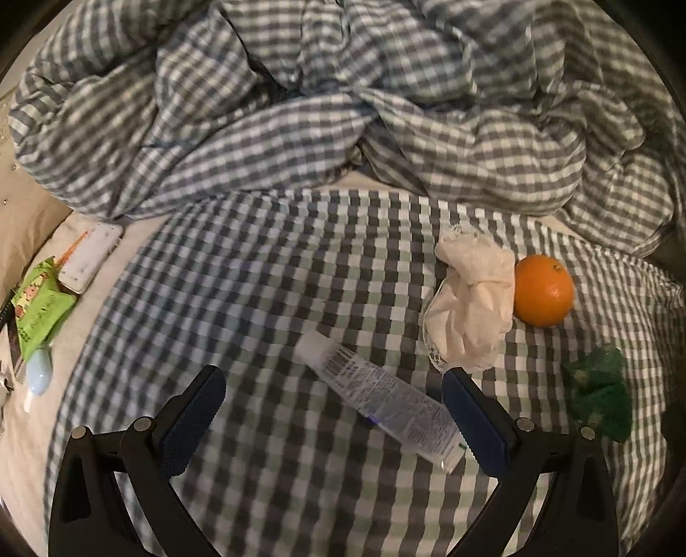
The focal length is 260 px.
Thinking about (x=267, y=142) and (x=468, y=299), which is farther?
(x=267, y=142)

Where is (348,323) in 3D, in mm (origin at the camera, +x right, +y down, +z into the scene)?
(10, 20, 171)

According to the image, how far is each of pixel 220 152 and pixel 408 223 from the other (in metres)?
0.19

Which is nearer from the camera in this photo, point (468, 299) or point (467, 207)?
point (468, 299)

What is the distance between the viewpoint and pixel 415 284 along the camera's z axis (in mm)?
181

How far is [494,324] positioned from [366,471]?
0.10 metres

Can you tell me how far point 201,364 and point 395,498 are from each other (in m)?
0.14

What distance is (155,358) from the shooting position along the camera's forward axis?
158 millimetres

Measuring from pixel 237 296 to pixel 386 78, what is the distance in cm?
23.7

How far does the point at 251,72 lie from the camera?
189 mm

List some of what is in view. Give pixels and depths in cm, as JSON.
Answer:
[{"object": "tube", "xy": [379, 396], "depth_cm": 13.8}]

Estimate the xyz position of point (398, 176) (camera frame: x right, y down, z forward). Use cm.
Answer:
(6.4, -11.6, 23.9)

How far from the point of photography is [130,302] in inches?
7.19

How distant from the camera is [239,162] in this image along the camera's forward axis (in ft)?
0.73

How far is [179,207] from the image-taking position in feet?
0.80

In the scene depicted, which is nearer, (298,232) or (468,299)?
(468,299)

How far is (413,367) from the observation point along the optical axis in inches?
5.86

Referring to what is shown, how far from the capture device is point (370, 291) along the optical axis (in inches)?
7.20
